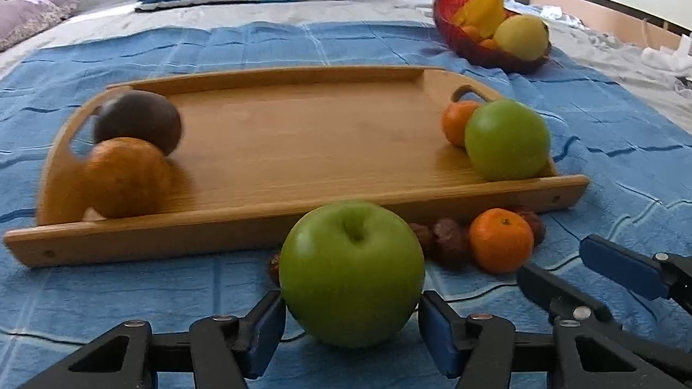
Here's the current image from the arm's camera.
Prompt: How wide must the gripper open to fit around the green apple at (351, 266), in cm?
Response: About 5.1 centimeters, judging by the image.

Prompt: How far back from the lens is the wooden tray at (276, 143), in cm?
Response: Approximately 30.0 centimeters.

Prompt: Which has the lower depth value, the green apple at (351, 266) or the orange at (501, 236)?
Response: The green apple, I think.

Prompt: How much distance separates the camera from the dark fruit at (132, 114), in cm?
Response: It's 22.2 centimeters away.

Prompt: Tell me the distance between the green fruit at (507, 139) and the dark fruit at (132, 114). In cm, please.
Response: It comes to 23.8 centimeters.

